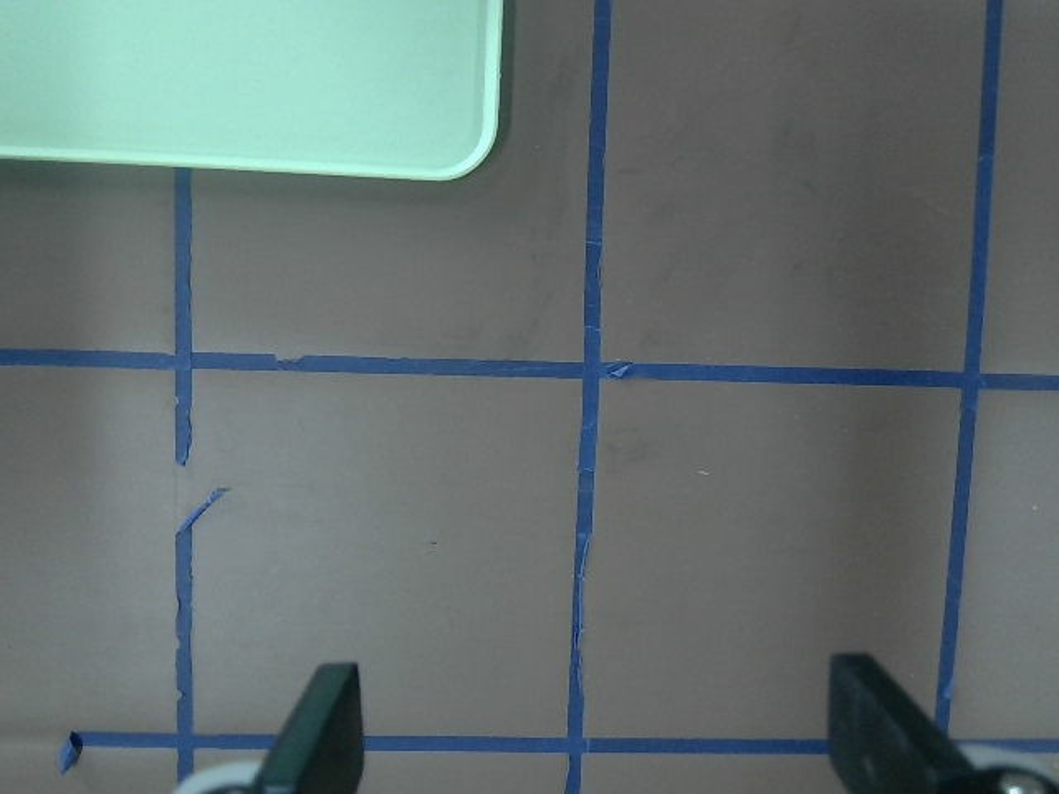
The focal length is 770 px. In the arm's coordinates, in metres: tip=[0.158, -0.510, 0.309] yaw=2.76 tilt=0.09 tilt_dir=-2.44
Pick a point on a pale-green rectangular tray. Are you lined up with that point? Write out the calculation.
Pale-green rectangular tray: at (306, 86)
Spot straight below the gripper: (536, 483)
Gap right in the image: about -0.128 m
Gap up in the image: about 0.234 m
Image right, in the arm's axes = (cos(yaw), sin(yaw)) = (cos(2.76), sin(2.76)) = (-0.928, 0.372)
Image up, in the arm's axes = (-sin(yaw), cos(yaw)) = (-0.372, -0.928)
Move = gap right * image right + gap up * image up = -0.128 * (-0.928, 0.372) + 0.234 * (-0.372, -0.928) = (0.032, -0.265) m
New position = tip + move = (0.158, -0.510) + (0.032, -0.265) = (0.190, -0.775) m
Distance to move = sqrt(0.032^2 + (-0.265)^2) = 0.267 m
Lined up (within 0.02 m)? 0.267 >= 0.02, so no
